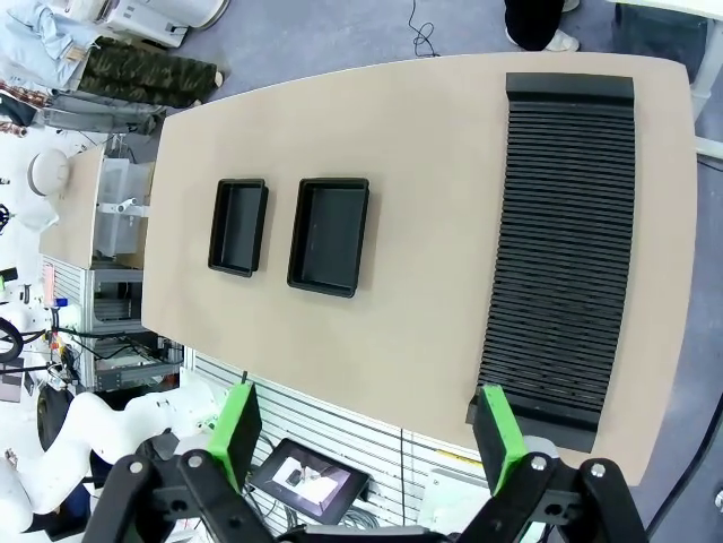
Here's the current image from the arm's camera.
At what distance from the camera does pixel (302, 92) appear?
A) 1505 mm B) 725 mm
B) 725 mm
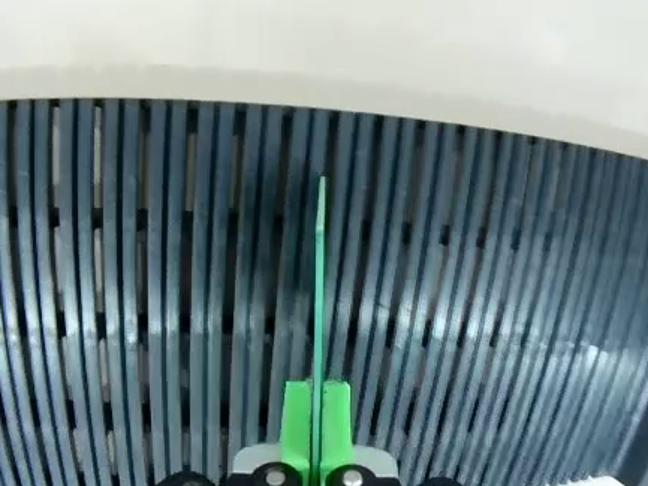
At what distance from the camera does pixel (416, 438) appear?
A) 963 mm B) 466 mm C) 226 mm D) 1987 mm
C) 226 mm
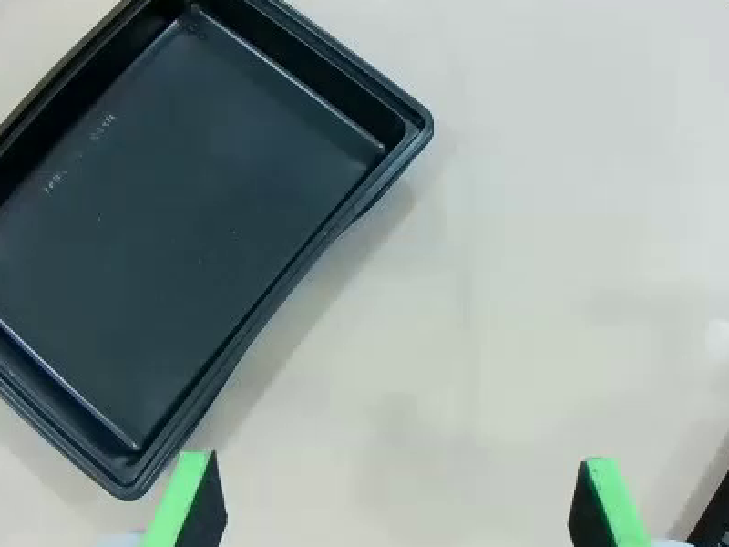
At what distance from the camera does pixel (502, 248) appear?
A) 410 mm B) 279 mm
B) 279 mm
